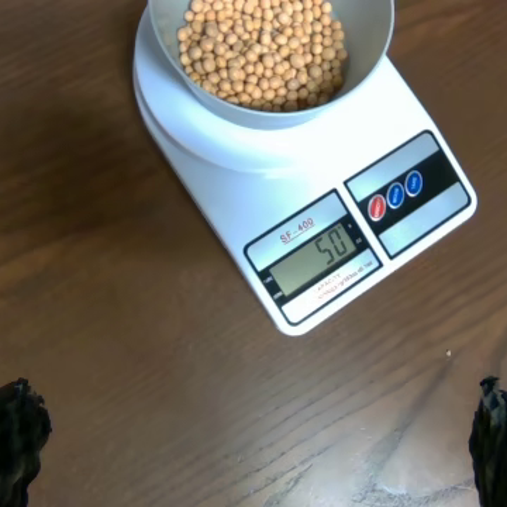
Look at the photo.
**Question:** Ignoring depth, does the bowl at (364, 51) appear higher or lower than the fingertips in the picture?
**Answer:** The bowl at (364, 51) is higher in the picture.

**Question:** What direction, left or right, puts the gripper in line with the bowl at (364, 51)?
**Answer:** right

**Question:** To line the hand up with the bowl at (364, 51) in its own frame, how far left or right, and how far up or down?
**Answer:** Move the gripper 5.4 centimeters right and 6.2 centimeters up.

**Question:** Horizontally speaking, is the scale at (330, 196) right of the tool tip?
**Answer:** yes

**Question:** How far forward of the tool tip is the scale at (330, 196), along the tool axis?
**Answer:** 19.0 centimeters ahead.

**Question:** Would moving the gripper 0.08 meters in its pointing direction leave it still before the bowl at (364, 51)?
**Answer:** yes

